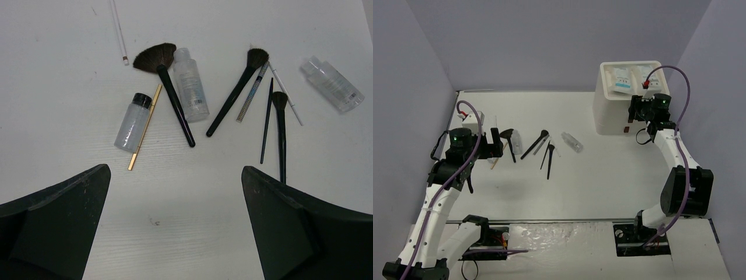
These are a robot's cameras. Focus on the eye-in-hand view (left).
left or right the thin wooden stick near (144, 128): Left
the thin wooden stick near (144, 128) camera range: 14.6 in
